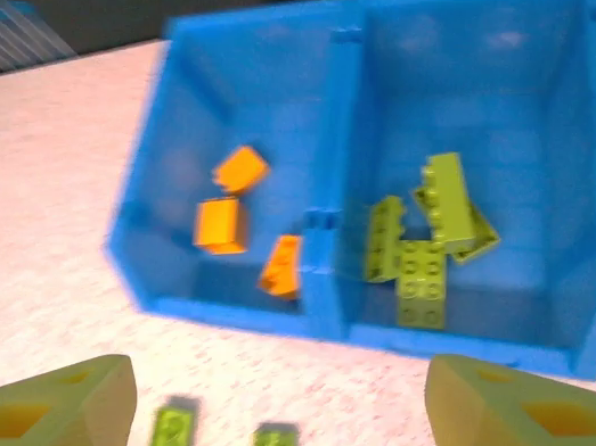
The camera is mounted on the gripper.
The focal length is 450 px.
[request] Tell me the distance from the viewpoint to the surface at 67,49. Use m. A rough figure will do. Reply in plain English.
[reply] The distance from the camera to the surface at 67,49 is 0.55 m.
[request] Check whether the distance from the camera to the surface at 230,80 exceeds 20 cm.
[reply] Yes.
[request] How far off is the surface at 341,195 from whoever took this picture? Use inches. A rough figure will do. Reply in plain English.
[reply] The distance between the lens and the surface at 341,195 is 11 in.
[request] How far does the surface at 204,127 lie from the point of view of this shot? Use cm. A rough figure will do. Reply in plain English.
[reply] The surface at 204,127 is at a depth of 40 cm.
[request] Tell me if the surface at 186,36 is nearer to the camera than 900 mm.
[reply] Yes.
